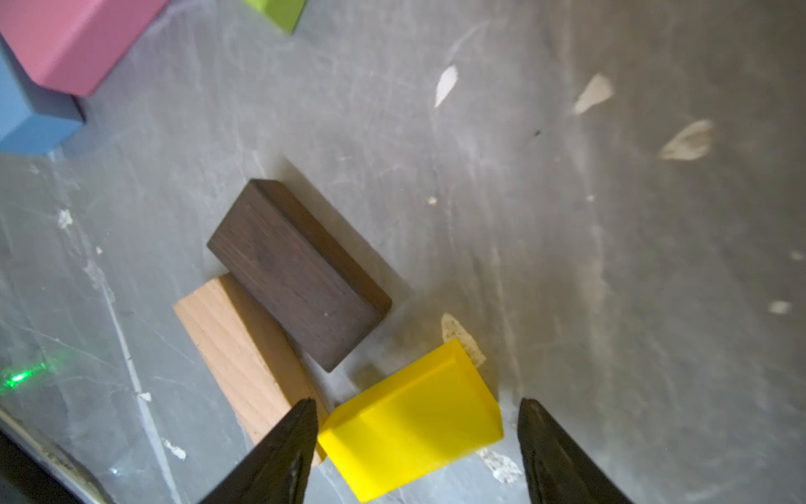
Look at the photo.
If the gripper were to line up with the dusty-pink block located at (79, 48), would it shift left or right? left
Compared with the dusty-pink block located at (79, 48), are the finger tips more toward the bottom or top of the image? bottom
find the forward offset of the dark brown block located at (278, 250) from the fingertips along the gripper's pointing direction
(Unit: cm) 1.8 cm
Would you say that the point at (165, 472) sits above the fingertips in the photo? no
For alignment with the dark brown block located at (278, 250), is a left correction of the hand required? yes
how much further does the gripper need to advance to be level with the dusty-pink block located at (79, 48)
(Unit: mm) 49 mm
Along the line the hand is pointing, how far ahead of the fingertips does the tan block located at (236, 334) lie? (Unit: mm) 15 mm
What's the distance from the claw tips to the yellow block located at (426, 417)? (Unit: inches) 0.2 in
